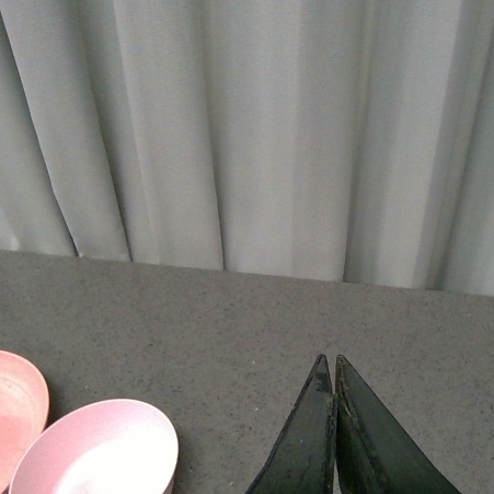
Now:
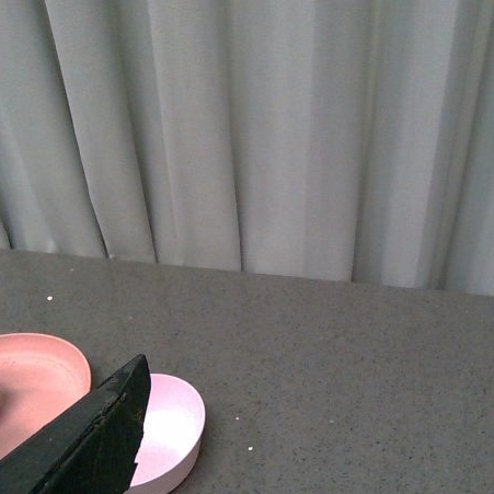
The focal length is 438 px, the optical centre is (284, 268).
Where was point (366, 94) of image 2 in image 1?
[360, 75]
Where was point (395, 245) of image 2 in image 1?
[392, 242]
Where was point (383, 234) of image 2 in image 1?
[378, 230]
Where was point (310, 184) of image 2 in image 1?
[298, 176]
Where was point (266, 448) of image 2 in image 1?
[250, 482]
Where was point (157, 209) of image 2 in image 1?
[129, 203]
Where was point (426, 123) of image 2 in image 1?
[428, 107]
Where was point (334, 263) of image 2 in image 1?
[325, 261]
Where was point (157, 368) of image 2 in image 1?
[127, 386]
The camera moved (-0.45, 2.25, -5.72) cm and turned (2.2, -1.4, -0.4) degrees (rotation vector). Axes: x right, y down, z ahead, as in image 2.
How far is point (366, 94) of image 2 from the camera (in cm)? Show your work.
Same point in image 1: (360, 75)
Lens distortion: small
Corrected for the turn = (360, 75) rotated by (-2.2, 1.4, 0.4) degrees = (371, 95)
Parallax in x = 371 − 366 = 5 px, too small to triangulate
Estimated depth ≈ 56.4 cm
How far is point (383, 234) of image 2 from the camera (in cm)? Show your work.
Same point in image 1: (378, 230)
Lens distortion: small
Corrected for the turn = (378, 230) rotated by (-2.2, 1.4, 0.4) degrees = (389, 247)
Parallax in y = 247 − 234 = 13 px
Pixels from centre = 247 − 268 = -21 px
Depth = (focal length × move down − pixels from centre × move ahead) ÷ parallax = (438 × 2.25 − (-21) × (-5.72)) ÷ 13 = (985.5 − 120.12) ÷ 13 = 865.38 ÷ 13 = 66.6 cm
